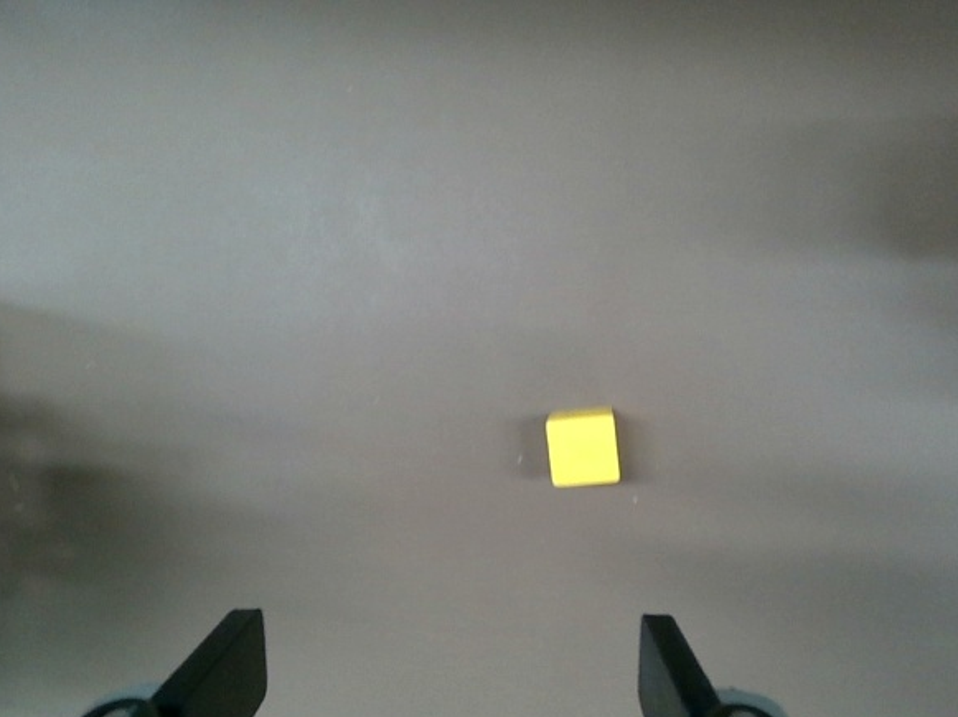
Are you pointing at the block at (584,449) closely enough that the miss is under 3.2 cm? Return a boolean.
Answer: False
